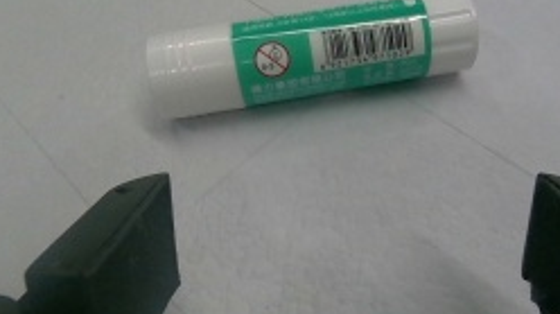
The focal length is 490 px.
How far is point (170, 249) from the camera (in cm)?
9.5
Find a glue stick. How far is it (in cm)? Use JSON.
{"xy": [292, 57], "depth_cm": 14.0}
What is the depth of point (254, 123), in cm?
15.5
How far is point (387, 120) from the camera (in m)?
0.152
